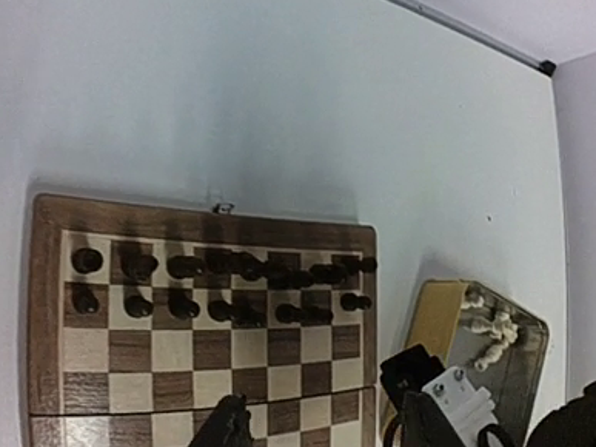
> In the direction the gripper is pointing, how far off is the board at x=123, y=387?
(a) 7 cm (b) 65 cm (c) 31 cm (d) 15 cm
d
> to reach the pawn at x=353, y=302 do the jaws go right?
(a) No (b) Yes
b
> Would the hand remain short of the pawn at x=353, y=302 following a 40 cm forward move along its axis?
(a) No (b) Yes
a
